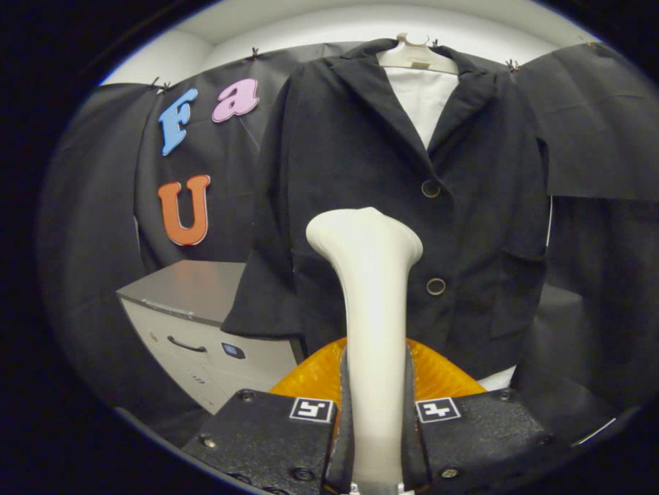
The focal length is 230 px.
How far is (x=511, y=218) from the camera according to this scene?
0.717 ft

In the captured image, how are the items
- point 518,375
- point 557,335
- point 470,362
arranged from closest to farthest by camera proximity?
point 470,362
point 557,335
point 518,375

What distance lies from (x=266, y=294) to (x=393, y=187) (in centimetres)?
23.8

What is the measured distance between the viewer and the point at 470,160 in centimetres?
22.2

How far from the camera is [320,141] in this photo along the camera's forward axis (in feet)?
0.805

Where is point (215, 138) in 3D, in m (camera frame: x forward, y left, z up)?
(0.695, 0.463, 0.454)

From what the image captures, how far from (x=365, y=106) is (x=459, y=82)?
0.153 meters

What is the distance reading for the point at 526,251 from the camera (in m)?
0.213

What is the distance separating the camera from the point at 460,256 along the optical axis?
232 mm

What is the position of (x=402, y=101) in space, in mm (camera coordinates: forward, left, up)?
(234, -82, 223)

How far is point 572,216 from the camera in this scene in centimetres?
43.4

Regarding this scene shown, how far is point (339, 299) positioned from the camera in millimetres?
260

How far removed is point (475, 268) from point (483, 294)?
0.134 ft

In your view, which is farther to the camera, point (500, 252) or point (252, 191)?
point (252, 191)

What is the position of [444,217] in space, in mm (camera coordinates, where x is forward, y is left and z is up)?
(230, -126, 39)

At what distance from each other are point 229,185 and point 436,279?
761 mm

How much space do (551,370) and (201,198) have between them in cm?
157.3

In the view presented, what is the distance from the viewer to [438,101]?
22.2 cm

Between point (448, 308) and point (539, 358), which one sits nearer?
point (448, 308)

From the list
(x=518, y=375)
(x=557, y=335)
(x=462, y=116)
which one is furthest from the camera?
(x=518, y=375)

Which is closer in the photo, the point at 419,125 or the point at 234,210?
the point at 419,125

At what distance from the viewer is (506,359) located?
22.8 centimetres

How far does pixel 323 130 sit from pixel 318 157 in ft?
0.132
